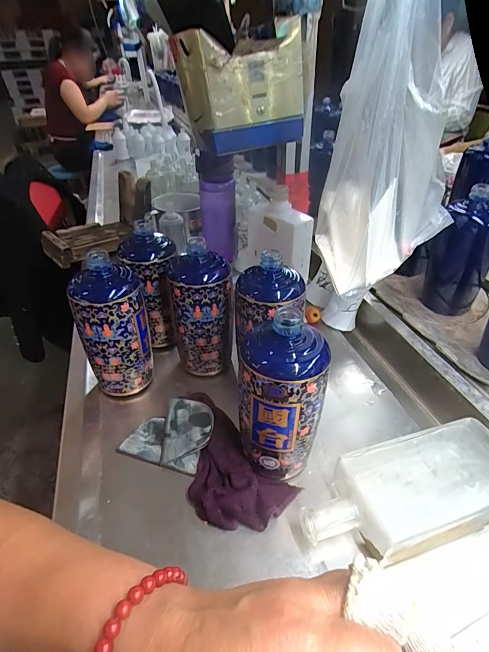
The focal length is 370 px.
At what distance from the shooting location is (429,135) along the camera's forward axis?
14.61 inches

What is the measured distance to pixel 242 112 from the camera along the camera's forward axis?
49.0 cm

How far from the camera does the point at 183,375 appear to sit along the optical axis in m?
0.534

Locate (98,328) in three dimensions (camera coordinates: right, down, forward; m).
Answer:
(-0.166, 0.003, 0.420)

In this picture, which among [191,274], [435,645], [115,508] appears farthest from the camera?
[191,274]

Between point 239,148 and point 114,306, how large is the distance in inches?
11.22

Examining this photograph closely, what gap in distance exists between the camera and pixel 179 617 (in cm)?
16.8

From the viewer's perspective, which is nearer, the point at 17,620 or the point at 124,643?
the point at 124,643

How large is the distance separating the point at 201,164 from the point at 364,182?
440 millimetres

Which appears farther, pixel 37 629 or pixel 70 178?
pixel 70 178

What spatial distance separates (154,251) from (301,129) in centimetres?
27.8

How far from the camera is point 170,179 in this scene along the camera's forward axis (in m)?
1.111

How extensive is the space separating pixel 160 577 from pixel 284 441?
175mm

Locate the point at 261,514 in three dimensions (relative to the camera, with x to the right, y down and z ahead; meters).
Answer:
(0.016, 0.180, 0.352)

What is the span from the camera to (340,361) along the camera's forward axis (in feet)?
1.814

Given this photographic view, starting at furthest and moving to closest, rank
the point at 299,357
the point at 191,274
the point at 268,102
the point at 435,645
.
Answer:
the point at 268,102, the point at 191,274, the point at 299,357, the point at 435,645

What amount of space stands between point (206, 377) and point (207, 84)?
0.380 meters

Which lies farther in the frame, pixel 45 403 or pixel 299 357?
pixel 45 403

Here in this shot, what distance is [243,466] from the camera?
0.389 metres

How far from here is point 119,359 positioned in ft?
1.480

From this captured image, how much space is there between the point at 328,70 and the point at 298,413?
0.525m

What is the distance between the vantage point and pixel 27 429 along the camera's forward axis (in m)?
1.203

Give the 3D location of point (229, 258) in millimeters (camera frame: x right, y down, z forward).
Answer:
(-33, -149, 822)
